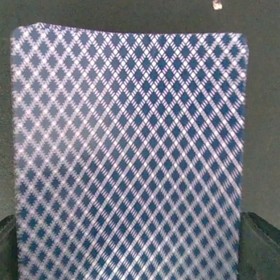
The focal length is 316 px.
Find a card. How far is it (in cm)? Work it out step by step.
Position in the image: (126, 145)
Opposite edges: (15, 168), (241, 168)
Apparent span = 241 − 15 = 226 px
Real span ≈ 6.4 cm
Distance from the camera = focal length × real span ÷ apparent span = 316 × 6.4 ÷ 226 = 8.9 cm
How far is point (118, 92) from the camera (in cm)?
8.8
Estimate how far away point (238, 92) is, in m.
0.09
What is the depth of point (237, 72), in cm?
9.0
